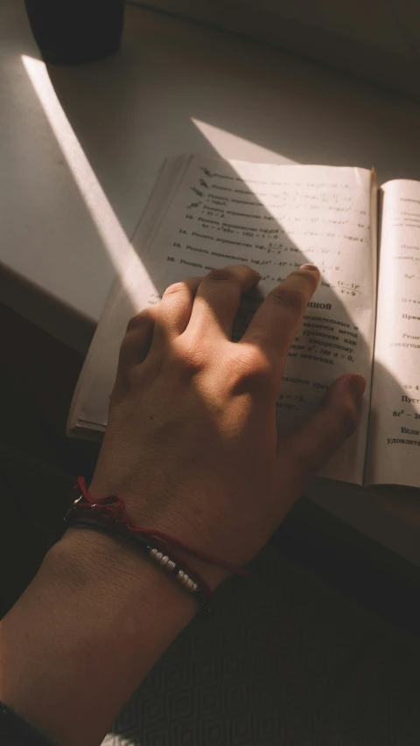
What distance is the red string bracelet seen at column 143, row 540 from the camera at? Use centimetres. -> ~30.1 cm
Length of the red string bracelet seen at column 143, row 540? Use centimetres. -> ~7.5 cm
